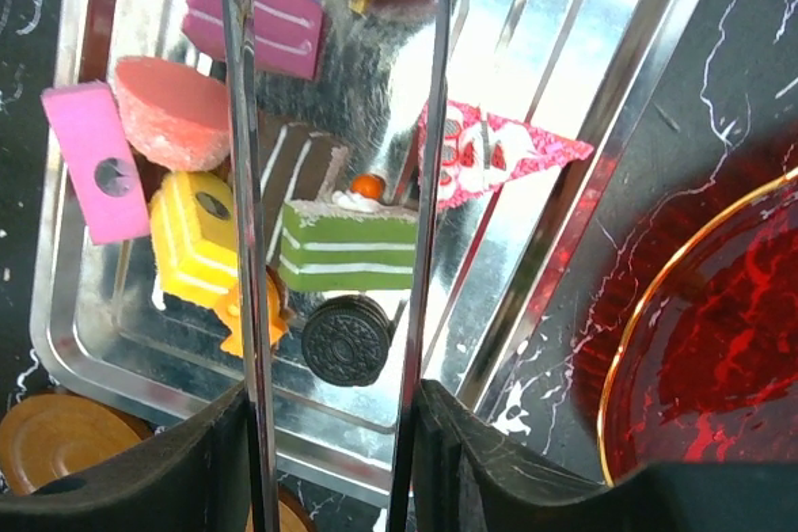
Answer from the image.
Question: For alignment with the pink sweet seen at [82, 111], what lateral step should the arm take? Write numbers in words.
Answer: Left by eleven centimetres

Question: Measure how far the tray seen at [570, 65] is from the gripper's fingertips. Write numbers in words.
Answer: Eighteen centimetres

